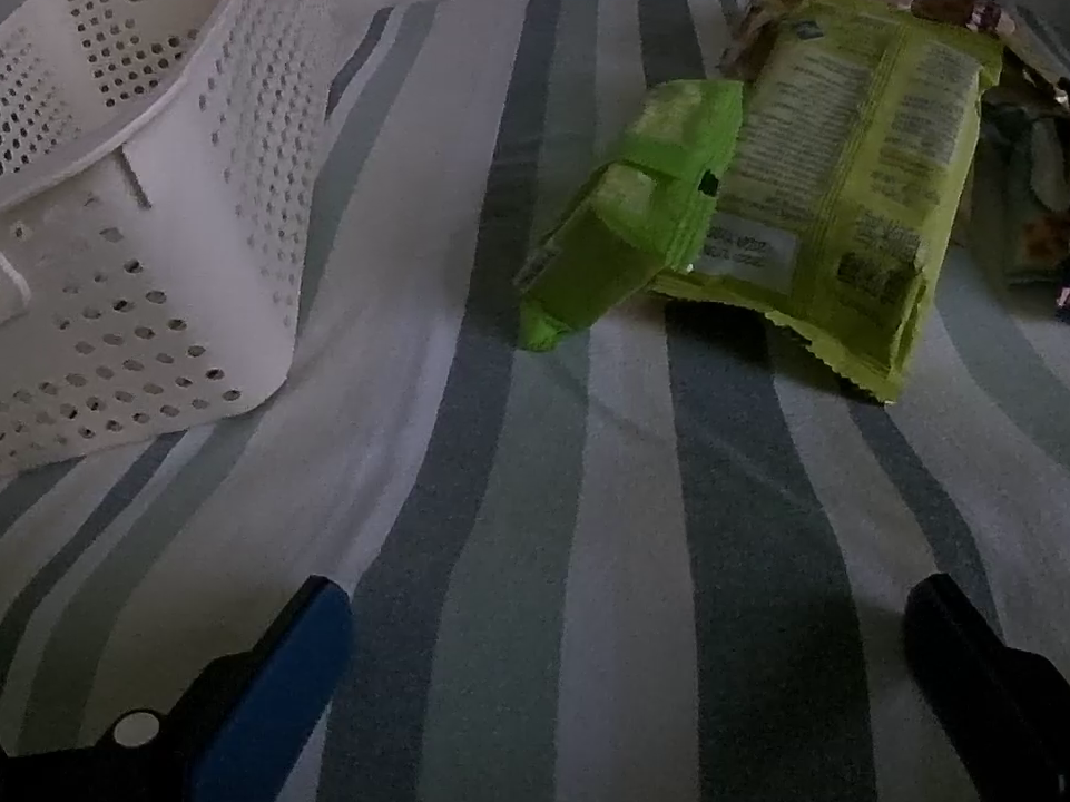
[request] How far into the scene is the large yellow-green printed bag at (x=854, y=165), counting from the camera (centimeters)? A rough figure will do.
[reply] 18 centimeters
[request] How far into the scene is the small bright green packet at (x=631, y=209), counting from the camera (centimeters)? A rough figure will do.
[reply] 16 centimeters
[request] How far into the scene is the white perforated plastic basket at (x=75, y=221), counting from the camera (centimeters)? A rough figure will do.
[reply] 11 centimeters
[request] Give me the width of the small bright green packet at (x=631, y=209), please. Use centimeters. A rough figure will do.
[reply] 3 centimeters
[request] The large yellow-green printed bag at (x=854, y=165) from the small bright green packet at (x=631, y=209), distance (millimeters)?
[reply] 68 millimeters
